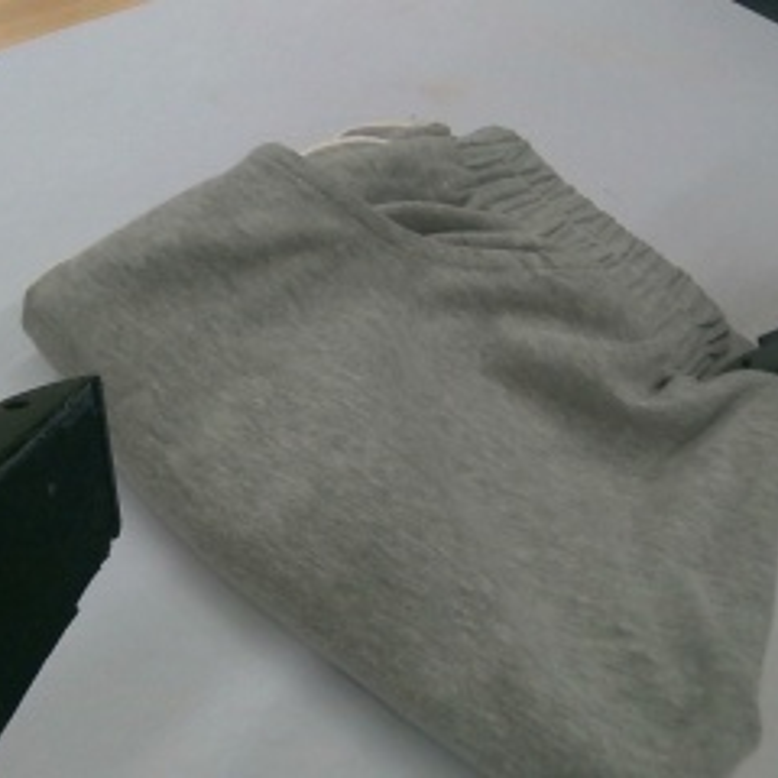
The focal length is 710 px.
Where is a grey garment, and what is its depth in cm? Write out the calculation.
Pixel: (461, 471)
Opposite edges: (152, 211), (762, 640)
Span in pixels = √((762 − 152)² + (640 − 211)²) = 746 px
Actual span ≈ 20.7 cm
Distance from the camera = focal length × actual span / span in pixels = 710 × 20.7 / 746 = 19.7 cm
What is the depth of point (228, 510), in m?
0.176
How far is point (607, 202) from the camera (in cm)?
30.9
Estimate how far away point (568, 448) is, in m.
0.213
